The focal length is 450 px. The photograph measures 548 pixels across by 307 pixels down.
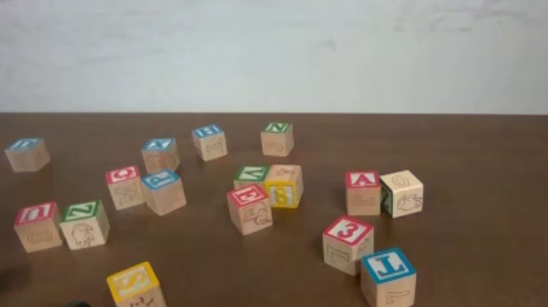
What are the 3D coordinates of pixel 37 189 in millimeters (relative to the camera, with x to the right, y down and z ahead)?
(-258, 41, 515)

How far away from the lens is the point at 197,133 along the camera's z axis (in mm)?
536

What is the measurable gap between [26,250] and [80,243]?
49 mm

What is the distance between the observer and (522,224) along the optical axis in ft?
1.219

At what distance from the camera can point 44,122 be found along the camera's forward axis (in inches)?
27.48

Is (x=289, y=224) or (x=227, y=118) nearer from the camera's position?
(x=289, y=224)

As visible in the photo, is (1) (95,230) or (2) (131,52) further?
(2) (131,52)

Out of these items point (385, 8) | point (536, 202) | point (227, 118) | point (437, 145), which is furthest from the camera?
point (227, 118)

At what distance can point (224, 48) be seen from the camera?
0.619 meters

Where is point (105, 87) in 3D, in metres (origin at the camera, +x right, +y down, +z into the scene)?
(-0.247, -0.098, 0.689)

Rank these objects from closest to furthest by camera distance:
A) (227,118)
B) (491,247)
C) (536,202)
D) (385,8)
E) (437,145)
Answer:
(491,247), (536,202), (437,145), (385,8), (227,118)

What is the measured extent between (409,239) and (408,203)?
0.121 ft

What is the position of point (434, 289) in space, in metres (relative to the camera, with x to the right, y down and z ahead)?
(0.119, 0.101, 0.317)

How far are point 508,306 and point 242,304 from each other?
0.191 meters

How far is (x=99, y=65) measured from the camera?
2.209 ft

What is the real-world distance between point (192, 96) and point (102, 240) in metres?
0.301

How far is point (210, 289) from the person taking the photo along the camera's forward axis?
1.134ft

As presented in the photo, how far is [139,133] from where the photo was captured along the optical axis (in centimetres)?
62.8

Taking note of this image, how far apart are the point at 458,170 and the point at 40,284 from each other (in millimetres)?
403

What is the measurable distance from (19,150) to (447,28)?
53.1 centimetres

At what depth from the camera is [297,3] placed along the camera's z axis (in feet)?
1.862

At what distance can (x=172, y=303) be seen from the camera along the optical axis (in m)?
0.339

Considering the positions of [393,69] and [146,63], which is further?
[146,63]
